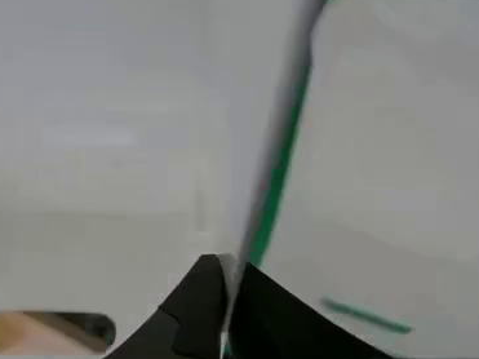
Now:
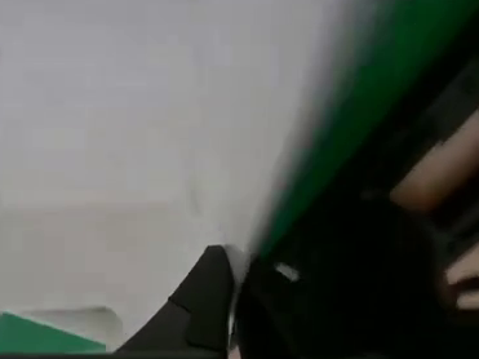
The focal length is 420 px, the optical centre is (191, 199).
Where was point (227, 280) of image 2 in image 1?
on the gripper
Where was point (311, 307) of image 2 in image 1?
on the gripper
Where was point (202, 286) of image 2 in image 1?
on the gripper
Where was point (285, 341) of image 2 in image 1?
on the gripper
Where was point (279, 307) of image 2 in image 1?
on the gripper
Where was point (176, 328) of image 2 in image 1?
on the gripper
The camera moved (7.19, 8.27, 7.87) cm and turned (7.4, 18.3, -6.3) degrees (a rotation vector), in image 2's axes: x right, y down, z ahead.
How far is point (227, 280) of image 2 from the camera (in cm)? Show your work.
Same point in image 1: it moves with the camera, so can't triangulate
Depth ≈ 8.5 cm
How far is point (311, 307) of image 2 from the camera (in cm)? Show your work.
Same point in image 1: it moves with the camera, so can't triangulate
Depth ≈ 7.5 cm
